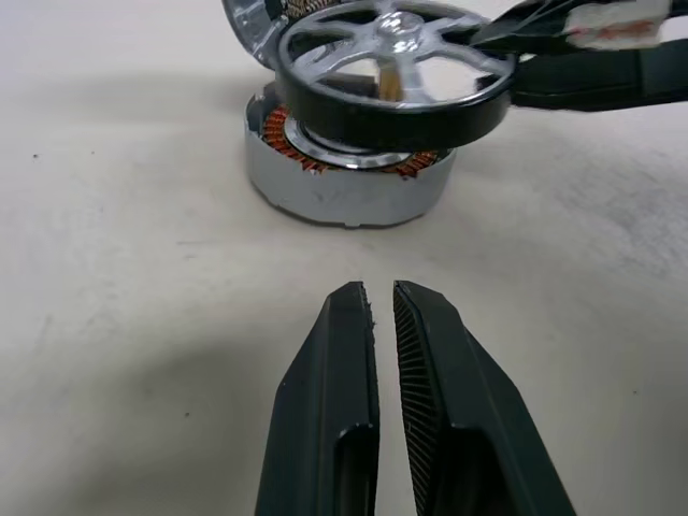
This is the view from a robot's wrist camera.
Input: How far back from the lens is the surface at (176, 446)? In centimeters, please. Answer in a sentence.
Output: The range from the camera to the surface at (176, 446) is 10.7cm.
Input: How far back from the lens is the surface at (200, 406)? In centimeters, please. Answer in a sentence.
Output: The range from the camera to the surface at (200, 406) is 11.5cm.
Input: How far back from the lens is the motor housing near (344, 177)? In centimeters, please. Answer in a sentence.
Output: The range from the camera to the motor housing near (344, 177) is 15.1cm.
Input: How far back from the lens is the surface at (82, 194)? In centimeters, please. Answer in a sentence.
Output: The range from the camera to the surface at (82, 194) is 17.2cm.
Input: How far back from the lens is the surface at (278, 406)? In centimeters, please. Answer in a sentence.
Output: The range from the camera to the surface at (278, 406) is 6.4cm.
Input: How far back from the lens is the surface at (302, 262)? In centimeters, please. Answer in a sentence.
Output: The range from the camera to the surface at (302, 262) is 15.8cm.
